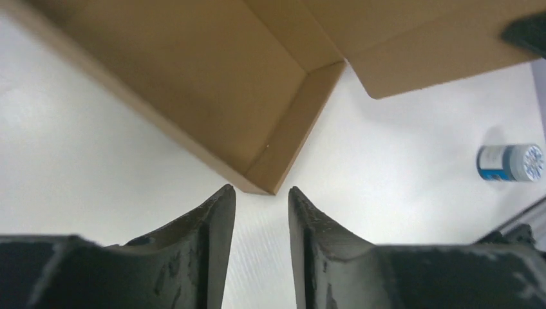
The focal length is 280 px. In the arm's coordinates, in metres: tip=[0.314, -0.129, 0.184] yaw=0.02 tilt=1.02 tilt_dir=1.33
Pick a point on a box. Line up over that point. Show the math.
Box: at (224, 67)
Where the gripper would land: (206, 183)
Offset right in the image ≈ 0.015 m
Offset up in the image ≈ 0.132 m
Image right, in the arm's axes = (cos(yaw), sin(yaw)) = (cos(0.02), sin(0.02)) = (1.000, 0.020)
Image up, in the arm's axes = (-sin(yaw), cos(yaw)) = (-0.020, 1.000)
Move = offset right × image right + offset up × image up = 0.015 × (1.000, 0.020) + 0.132 × (-0.020, 1.000) = (0.012, 0.132) m
Goal = tip + move = (0.314, -0.129) + (0.012, 0.132) = (0.326, 0.003) m
Distance to move = √(0.012² + 0.132²) = 0.133 m
Lined up before moving (within 0.02 m)? 0.133 ≥ 0.02, so no
